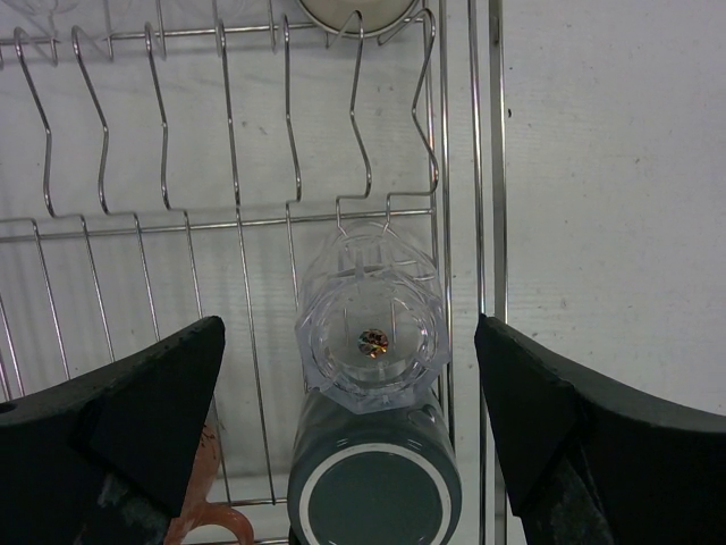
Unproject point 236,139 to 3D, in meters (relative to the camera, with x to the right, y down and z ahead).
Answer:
(-0.085, -0.087, 0.280)

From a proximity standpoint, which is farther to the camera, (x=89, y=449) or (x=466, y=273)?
(x=466, y=273)

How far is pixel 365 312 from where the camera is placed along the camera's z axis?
0.609 feet

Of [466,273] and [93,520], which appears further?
[466,273]

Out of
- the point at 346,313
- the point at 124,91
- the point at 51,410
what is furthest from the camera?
the point at 124,91

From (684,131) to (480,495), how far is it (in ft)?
0.964

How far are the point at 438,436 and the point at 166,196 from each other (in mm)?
221

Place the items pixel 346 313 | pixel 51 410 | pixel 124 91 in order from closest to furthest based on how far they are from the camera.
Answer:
pixel 51 410
pixel 346 313
pixel 124 91

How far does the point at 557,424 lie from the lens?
9.3 cm

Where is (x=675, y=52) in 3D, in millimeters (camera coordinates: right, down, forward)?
(196, -143, 280)

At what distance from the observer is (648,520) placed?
0.066 metres

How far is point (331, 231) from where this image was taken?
0.293 meters

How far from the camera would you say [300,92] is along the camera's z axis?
27.6 cm

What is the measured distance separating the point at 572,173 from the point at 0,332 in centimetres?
40.0

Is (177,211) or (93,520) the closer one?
(93,520)

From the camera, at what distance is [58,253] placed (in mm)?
289

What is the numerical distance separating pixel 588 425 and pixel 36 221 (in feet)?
1.095

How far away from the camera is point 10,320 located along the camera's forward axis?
296 mm

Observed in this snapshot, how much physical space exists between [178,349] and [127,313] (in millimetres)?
215

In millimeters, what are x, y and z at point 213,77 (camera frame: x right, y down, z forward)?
(-97, -123, 272)

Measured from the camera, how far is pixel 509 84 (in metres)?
0.280

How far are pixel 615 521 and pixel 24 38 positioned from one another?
0.363 metres

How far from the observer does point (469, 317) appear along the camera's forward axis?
30.7 cm
